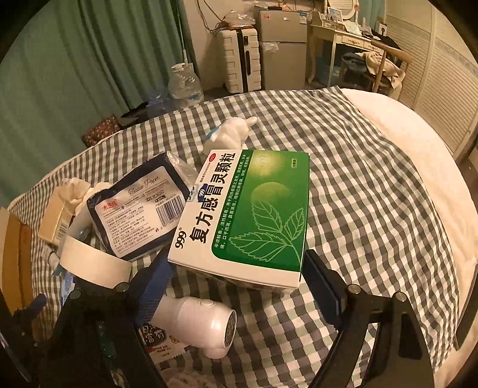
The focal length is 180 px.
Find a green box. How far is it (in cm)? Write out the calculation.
Location: (248, 221)
Opposite edges: (184, 205), (307, 223)
Size in the image = √((307 − 184)² + (223 − 205)²) = 124 px
True size ≈ 7.3 cm
Distance from the camera = focal length × true size / size in the image = 180 × 7.3 / 124 = 10.6 cm
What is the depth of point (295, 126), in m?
0.229
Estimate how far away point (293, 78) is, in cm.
121.8
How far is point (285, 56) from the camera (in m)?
1.043
